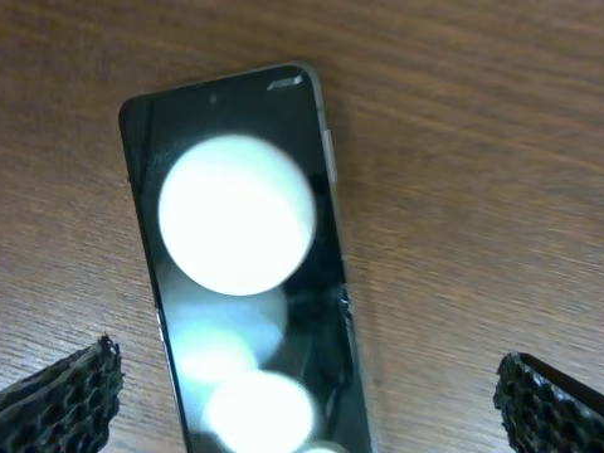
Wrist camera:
Input: For this image, determine the depth of the spot at x=186, y=361. Use centimeters.
Output: 15.3 centimeters
Input: How far is the spot at x=67, y=121 from me, looking through this camera, in centimeters?
Output: 15.9 centimeters
Input: Is the spot at x=13, y=66 nearer than 7.3 centimeters to the camera or not?
Output: no
Input: Give an estimate of the distance between the spot at x=597, y=53 and the spot at x=120, y=162. Use centimeters.
Output: 17.4 centimeters
